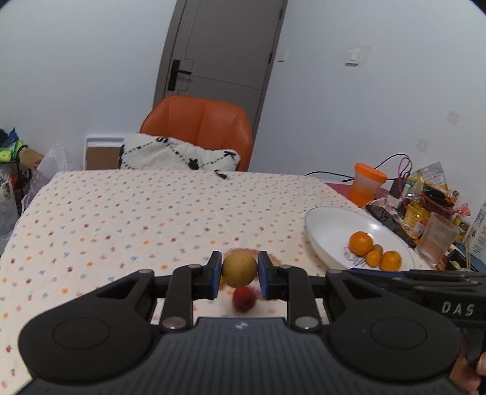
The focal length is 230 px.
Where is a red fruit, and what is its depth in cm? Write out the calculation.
Location: (243, 297)
Edges: (232, 299), (256, 299)
Apparent size = 256 - 232 = 24 px
Physical size ≈ 2.3 cm
Depth = focal length · physical size / apparent size = 230 · 2.3 / 24 = 22.0 cm
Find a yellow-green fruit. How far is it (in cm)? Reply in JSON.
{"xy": [238, 270], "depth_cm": 13.7}
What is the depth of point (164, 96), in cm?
144.6
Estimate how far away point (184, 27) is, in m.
1.223
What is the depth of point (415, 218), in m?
0.442
